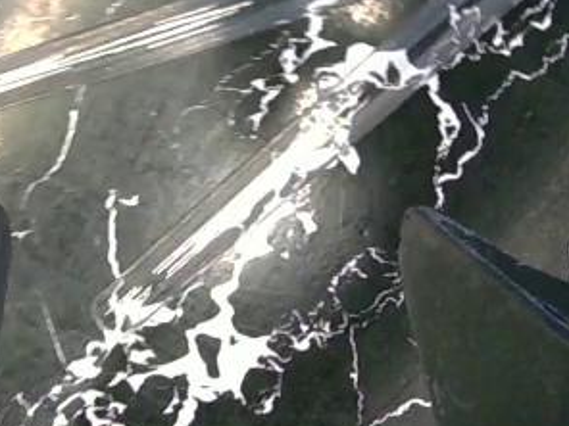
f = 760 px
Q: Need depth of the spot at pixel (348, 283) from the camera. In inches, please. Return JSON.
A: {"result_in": 10}
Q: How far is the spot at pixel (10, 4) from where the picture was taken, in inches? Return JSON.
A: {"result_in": 10}
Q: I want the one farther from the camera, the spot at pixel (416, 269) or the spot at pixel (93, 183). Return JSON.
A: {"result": "spot at pixel (93, 183)"}
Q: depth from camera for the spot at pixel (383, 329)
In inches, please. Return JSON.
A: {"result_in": 10}
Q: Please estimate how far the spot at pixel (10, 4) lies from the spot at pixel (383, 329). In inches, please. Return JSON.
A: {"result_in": 7}
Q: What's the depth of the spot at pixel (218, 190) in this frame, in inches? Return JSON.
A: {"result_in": 10}
